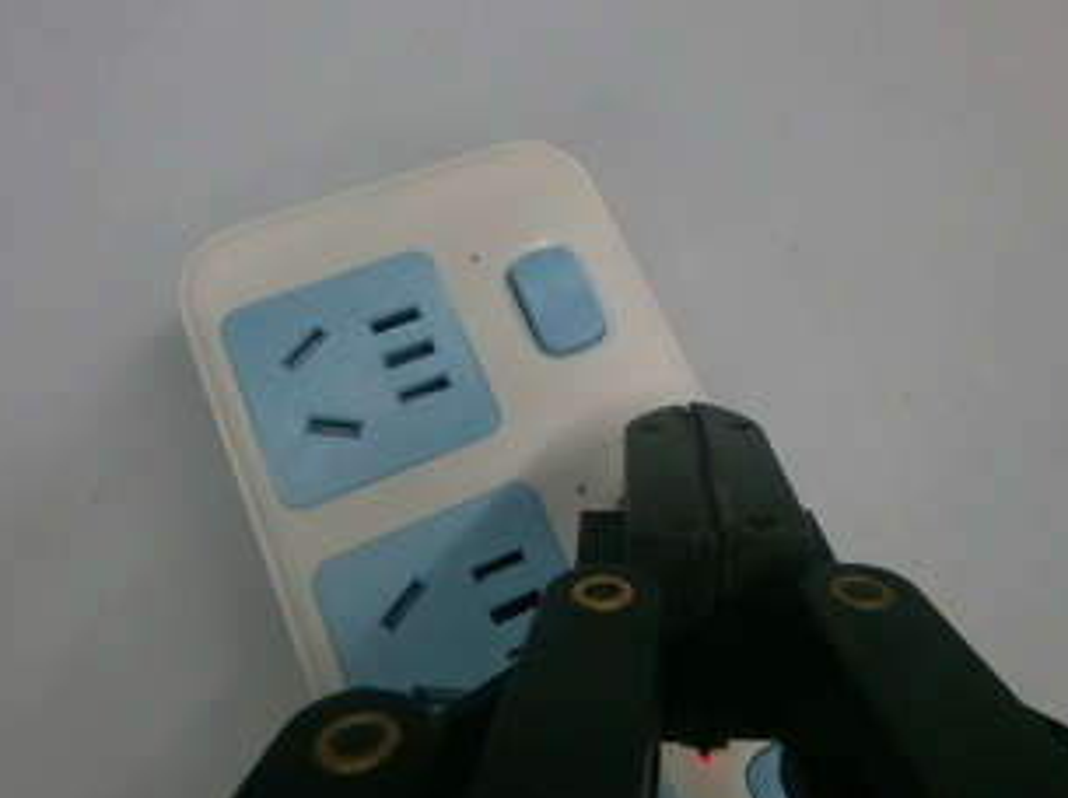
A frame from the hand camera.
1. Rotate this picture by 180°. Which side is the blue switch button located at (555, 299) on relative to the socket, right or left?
Left
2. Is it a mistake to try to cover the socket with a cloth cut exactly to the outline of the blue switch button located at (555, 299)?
Yes
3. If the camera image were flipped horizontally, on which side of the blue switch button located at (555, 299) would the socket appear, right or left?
Right
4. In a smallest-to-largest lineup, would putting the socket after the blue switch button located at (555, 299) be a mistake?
No
